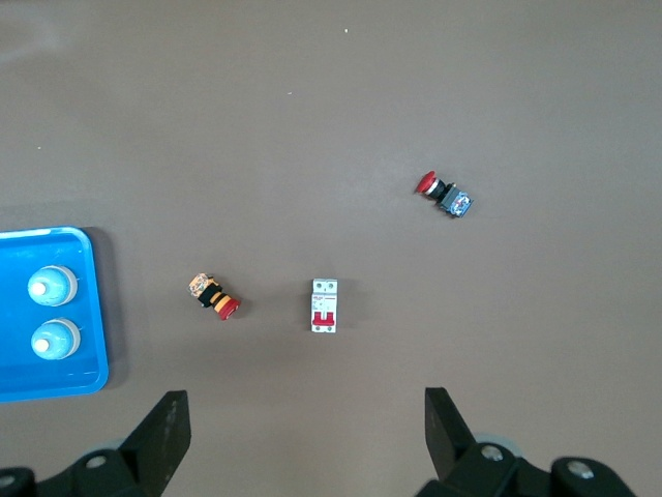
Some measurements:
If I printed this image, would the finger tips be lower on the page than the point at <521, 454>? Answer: no
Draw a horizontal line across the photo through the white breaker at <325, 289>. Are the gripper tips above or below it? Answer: below
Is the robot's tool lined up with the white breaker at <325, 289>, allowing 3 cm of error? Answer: no
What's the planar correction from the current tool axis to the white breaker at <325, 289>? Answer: right 0.3 cm, down 4.7 cm
